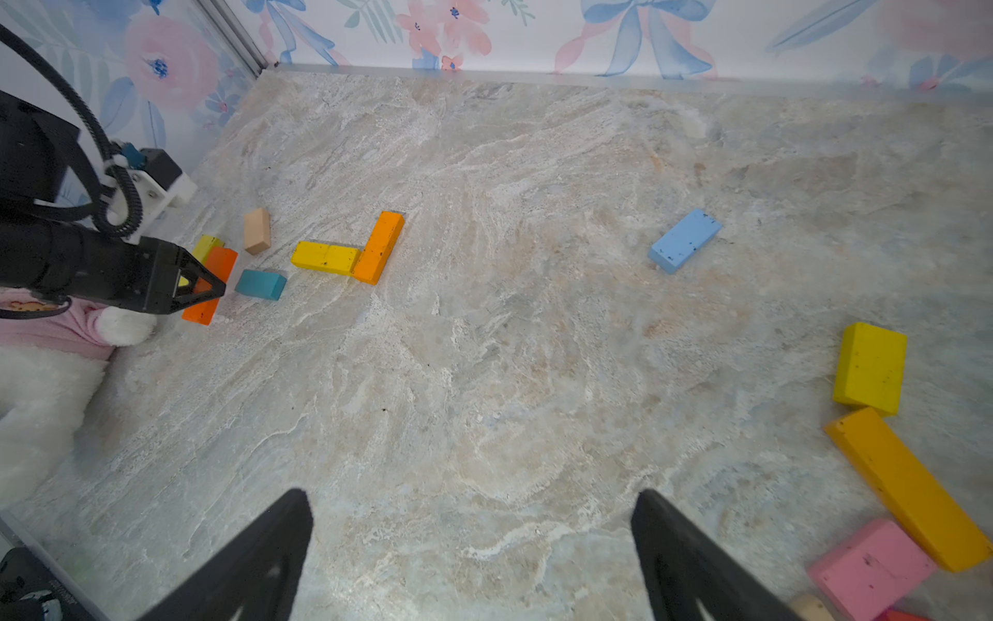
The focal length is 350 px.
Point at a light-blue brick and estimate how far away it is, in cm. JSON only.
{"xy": [685, 240], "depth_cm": 33.5}
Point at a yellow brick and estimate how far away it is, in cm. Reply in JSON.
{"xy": [870, 368], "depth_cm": 26.5}
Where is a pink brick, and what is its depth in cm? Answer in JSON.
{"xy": [870, 567], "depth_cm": 22.6}
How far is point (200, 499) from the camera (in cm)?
36.0
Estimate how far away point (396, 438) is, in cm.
33.9
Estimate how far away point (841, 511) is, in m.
0.251
